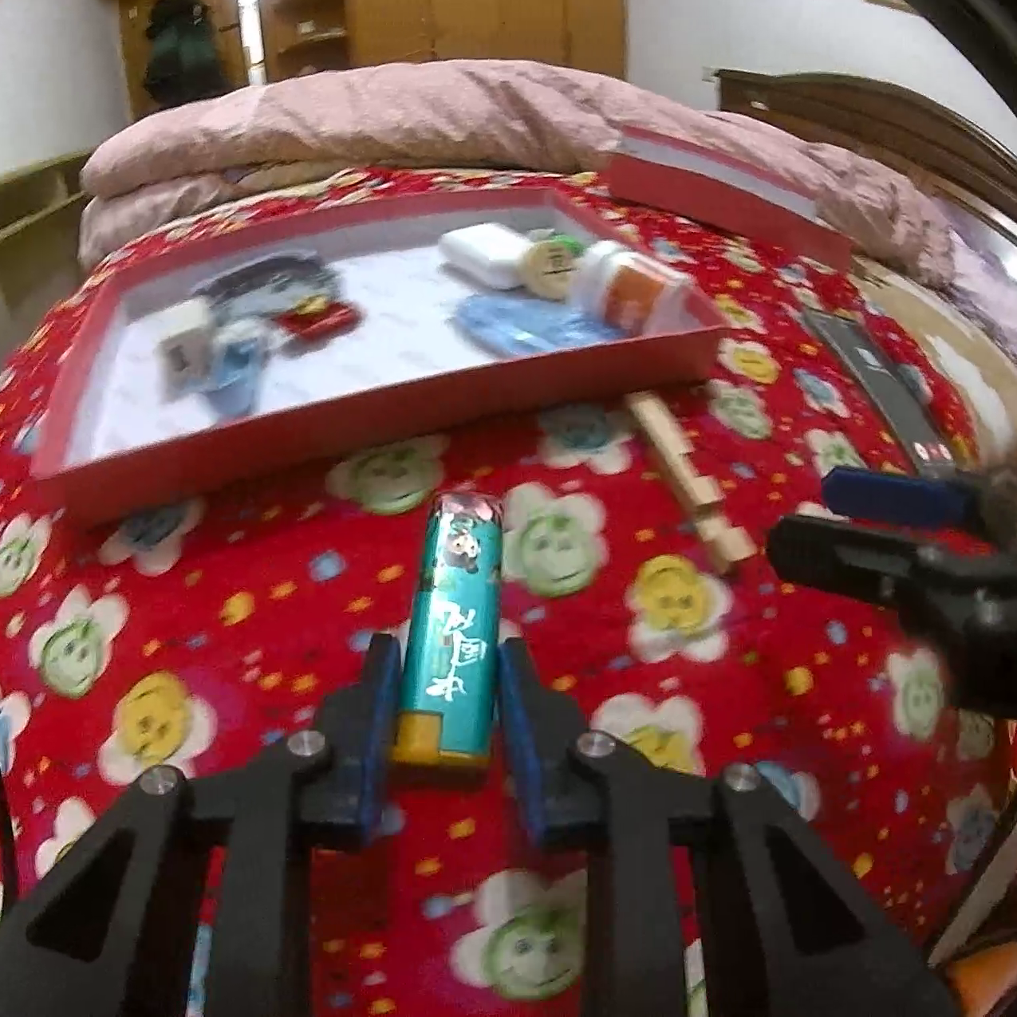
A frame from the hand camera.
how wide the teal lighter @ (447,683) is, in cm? Width-wise, the teal lighter @ (447,683) comes in at 2.1 cm.
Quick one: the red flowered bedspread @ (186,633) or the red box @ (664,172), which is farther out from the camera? Of the red box @ (664,172) and the red flowered bedspread @ (186,633), the more remote from the camera is the red box.
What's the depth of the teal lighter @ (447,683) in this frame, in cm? The range from the camera to the teal lighter @ (447,683) is 11.1 cm.
